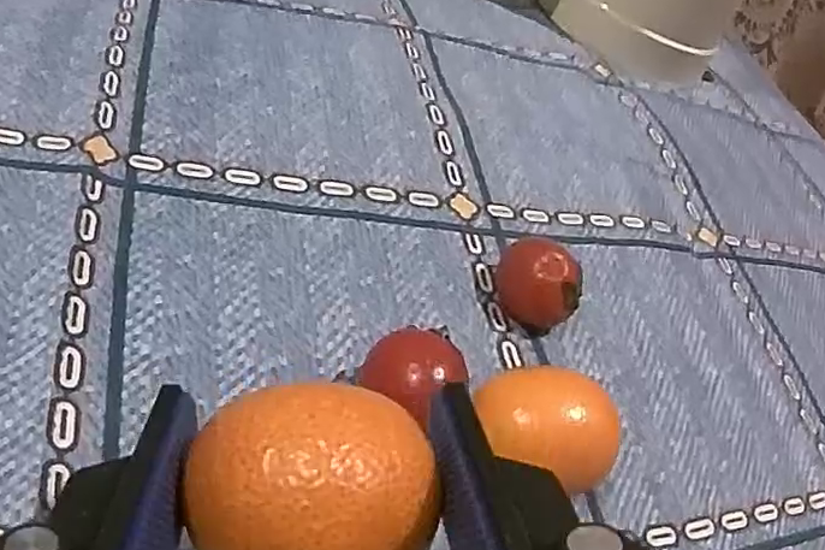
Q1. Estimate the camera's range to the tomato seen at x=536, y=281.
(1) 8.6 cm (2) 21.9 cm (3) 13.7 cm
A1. (2) 21.9 cm

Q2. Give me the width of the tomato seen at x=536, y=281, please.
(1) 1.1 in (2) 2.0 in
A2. (1) 1.1 in

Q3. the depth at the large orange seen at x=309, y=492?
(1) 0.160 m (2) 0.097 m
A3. (2) 0.097 m

